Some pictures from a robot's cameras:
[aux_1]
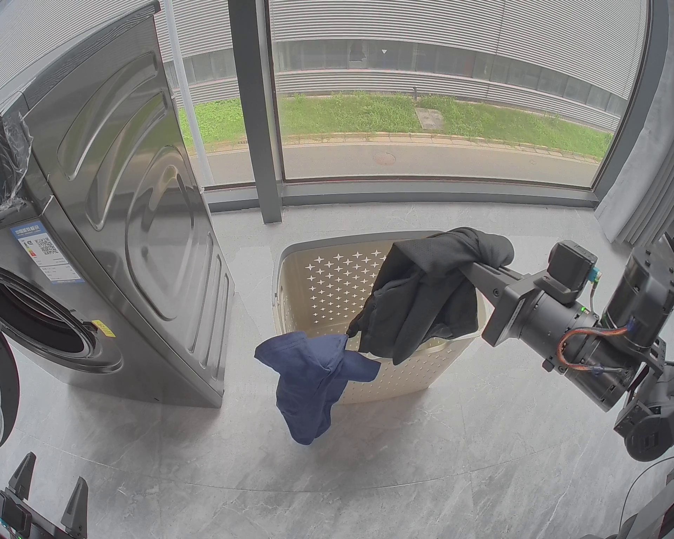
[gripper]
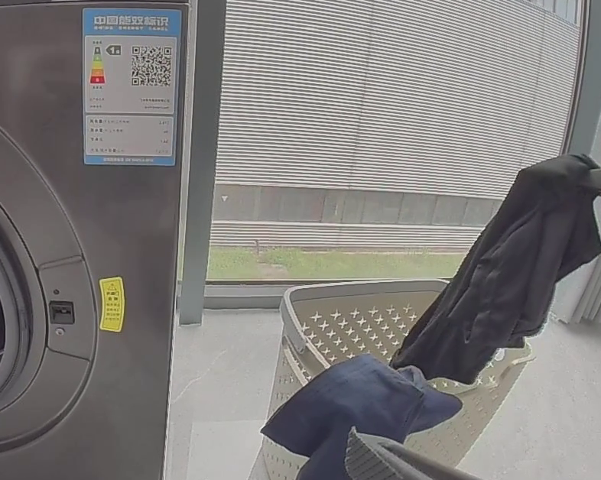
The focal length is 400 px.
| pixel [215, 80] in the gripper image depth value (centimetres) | 84.9 |
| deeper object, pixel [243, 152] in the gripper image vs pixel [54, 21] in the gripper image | pixel [243, 152] in the gripper image |
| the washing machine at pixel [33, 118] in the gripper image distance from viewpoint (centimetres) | 22.3 |
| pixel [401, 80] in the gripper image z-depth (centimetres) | 116.4 |
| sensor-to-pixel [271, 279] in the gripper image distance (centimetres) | 128.7 |
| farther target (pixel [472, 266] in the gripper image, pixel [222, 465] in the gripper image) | pixel [222, 465] in the gripper image |
